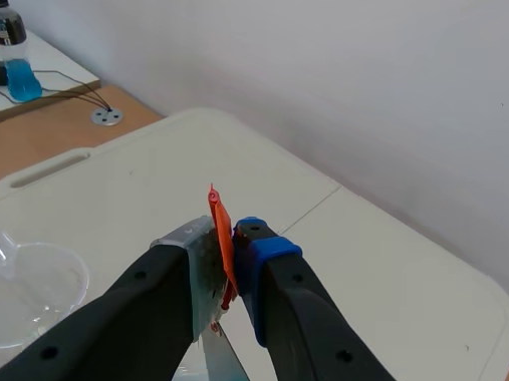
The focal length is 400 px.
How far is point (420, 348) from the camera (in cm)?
39.7
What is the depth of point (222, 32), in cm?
72.1
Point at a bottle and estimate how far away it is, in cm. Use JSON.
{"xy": [5, 24], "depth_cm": 80.1}
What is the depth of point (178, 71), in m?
0.86
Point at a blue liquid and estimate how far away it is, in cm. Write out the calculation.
Pixel: (25, 88)
Endpoints: (21, 59), (26, 100)
Size in pixels = √((26 - 21)² + (100 - 59)²) = 41 px
Real size ≈ 9.1 cm
Depth = focal length · real size / size in pixels = 400 · 9.1 / 41 = 88.8 cm
